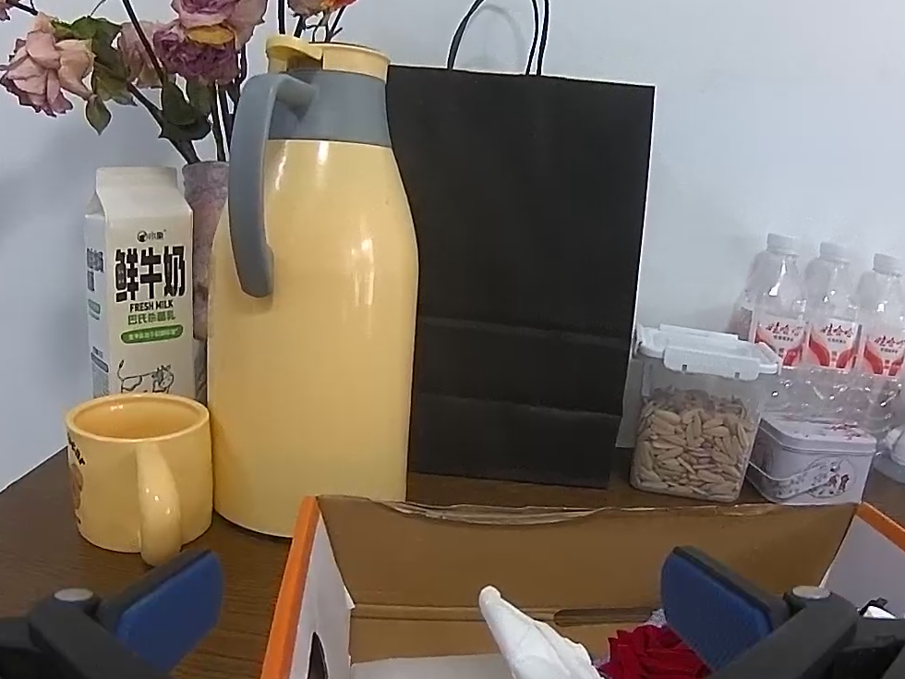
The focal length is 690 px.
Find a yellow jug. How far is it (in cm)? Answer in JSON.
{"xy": [311, 326], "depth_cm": 39.8}
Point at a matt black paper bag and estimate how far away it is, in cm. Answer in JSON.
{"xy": [522, 172], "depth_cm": 51.4}
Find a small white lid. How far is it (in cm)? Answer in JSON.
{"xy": [691, 351], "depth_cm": 50.7}
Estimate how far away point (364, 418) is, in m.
0.428
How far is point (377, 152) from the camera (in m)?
0.411
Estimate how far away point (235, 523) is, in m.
0.434
